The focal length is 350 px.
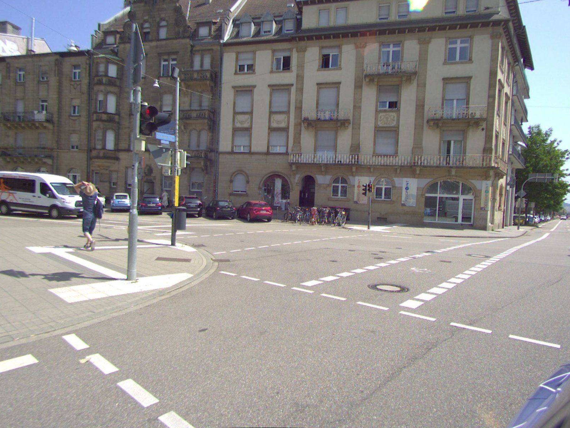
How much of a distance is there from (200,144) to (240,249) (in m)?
24.0

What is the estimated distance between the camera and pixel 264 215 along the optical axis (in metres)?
25.7

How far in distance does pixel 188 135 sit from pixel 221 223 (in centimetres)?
1415

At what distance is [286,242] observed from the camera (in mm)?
14086

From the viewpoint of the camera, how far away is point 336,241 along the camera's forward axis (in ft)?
48.9

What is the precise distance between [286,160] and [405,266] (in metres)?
23.2

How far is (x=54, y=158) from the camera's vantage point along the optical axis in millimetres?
36958

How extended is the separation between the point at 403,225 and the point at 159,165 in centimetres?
2039

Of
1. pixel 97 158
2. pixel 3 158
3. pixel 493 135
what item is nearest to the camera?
pixel 493 135

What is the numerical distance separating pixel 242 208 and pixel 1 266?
20.9 meters

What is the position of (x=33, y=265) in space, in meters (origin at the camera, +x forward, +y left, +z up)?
(7.04, 5.18, -1.02)

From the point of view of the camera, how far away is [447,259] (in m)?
10.8

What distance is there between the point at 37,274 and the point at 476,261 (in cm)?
1098

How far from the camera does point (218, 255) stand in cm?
1044

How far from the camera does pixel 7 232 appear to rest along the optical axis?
10.9m

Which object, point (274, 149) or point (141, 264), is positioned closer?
point (141, 264)

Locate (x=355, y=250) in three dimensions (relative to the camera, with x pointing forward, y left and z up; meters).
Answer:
(12.36, -2.40, -1.21)

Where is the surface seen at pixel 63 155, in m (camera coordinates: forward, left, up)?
(37.17, 24.11, 6.11)

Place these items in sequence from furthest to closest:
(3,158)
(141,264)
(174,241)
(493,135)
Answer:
1. (3,158)
2. (493,135)
3. (174,241)
4. (141,264)

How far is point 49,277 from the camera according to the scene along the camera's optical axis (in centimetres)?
619

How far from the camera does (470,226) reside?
28.4 meters

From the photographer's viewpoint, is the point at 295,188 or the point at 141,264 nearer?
the point at 141,264

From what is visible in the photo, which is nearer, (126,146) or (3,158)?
(126,146)
